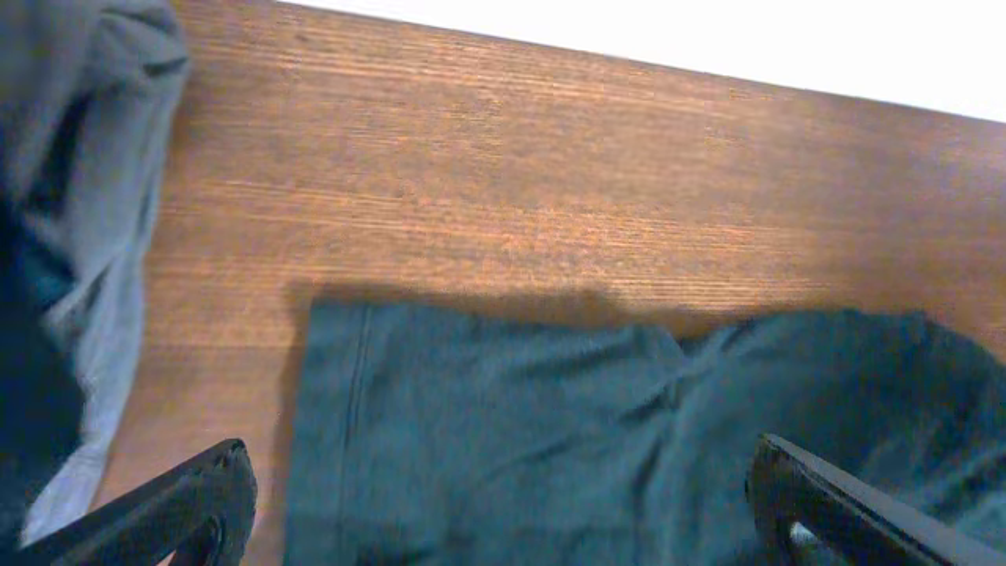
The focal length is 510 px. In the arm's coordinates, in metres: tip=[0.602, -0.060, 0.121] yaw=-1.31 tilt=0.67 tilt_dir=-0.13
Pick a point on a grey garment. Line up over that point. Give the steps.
Grey garment: pixel (96, 62)
Going straight down, the gripper lands at: (414, 408)
Error right in the picture ≈ -0.113 m
Error up in the picture ≈ 0.115 m
Picture right, in the arm's axes = (cos(yaw), sin(yaw)) = (cos(-1.31), sin(-1.31)) = (0.258, -0.966)
Picture up, in the arm's axes = (-sin(yaw), cos(yaw)) = (0.966, 0.258)
Move = error right · picture right + error up · picture up = -0.113 · (0.258, -0.966) + 0.115 · (0.966, 0.258) = (0.082, 0.139) m
Goal = tip + move = (0.602, -0.060) + (0.082, 0.139) = (0.684, 0.079) m
Distance to move = √(0.082² + 0.139²) = 0.161 m
Already lined up (within 0.02 m)? 0.161 ≥ 0.02, so no
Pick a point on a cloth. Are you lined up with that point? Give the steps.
Cloth: pixel (508, 442)
Going straight down, the gripper lands at: (414, 408)
Error right in the picture ≈ 0.041 m
Error up in the picture ≈ -0.015 m
Picture right, in the arm's axes = (cos(yaw), sin(yaw)) = (cos(-1.31), sin(-1.31)) = (0.258, -0.966)
Picture up, in the arm's axes = (-sin(yaw), cos(yaw)) = (0.966, 0.258)
Move = error right · picture right + error up · picture up = 0.041 · (0.258, -0.966) + (-0.015) · (0.966, 0.258) = (-0.004, -0.043) m
Goal = tip + move = (0.602, -0.060) + (-0.004, -0.043) = (0.598, -0.103) m
Distance to move = √((-0.004)² + (-0.043)²) = 0.043 m
Lined up (within 0.02 m)? 0.043 ≥ 0.02, so no
